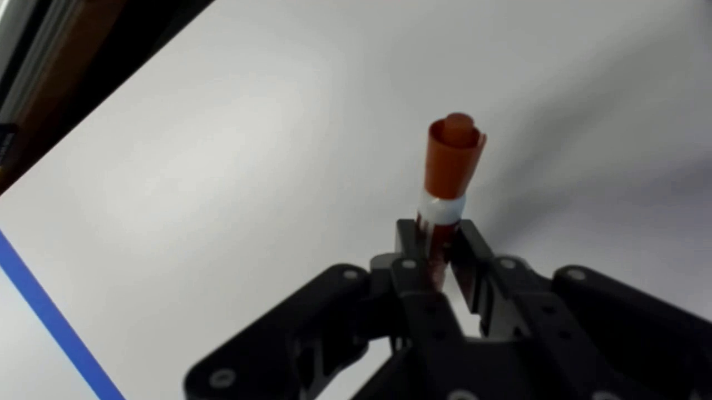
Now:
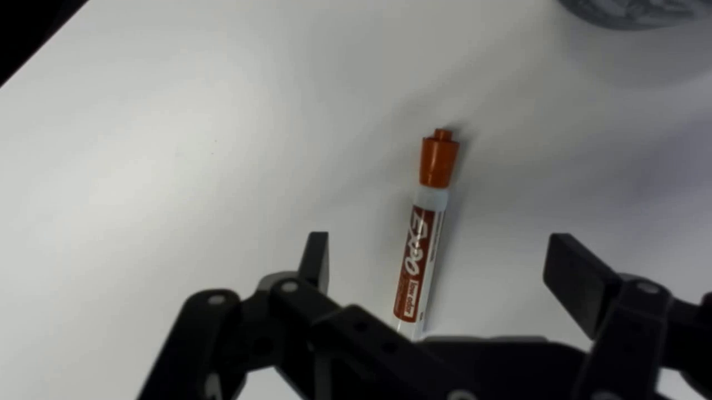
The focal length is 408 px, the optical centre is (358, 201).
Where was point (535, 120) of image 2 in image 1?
[668, 109]
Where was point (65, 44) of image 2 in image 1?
[200, 25]
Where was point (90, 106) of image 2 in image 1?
[217, 84]
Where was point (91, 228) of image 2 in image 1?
[207, 198]
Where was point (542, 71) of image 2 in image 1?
[682, 57]
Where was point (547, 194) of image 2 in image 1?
[674, 187]
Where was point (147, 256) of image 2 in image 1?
[255, 228]
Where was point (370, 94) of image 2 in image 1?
[490, 77]
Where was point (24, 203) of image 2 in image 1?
[149, 172]
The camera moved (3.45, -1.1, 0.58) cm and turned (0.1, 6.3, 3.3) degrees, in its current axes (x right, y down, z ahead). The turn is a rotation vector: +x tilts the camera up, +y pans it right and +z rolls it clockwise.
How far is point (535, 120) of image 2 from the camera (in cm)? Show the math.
Same point in image 1: (668, 109)
Lens distortion: small
Corrected for the turn = (668, 109) rotated by (-0.1, -6.3, -3.3) degrees = (597, 101)
Disparity in x = 597 - 535 = 62 px
Pixels from centre = 597 - 358 = 239 px
Depth = (focal length * move right - pixels from centre * move ahead) / disparity = (408 * 3.45 - 239 * 0.58) / 62 = (1407.6 - 138.62) / 62 = 1268.98 / 62 = 20.5 cm
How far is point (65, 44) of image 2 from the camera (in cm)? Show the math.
Same point in image 1: (200, 25)
Lens distortion: small
Corrected for the turn = (200, 25) rotated by (-0.1, -6.3, -3.3) degrees = (135, 28)
Disparity in x = 135 - 65 = 70 px
Pixels from centre = 135 - 358 = -223 px
Depth = (focal length * move right - pixels from centre * move ahead) / disparity = (408 * 3.45 - (-223) * 0.58) / 70 = (1407.6 - (-129.34)) / 70 = 1536.94 / 70 = 22.0 cm
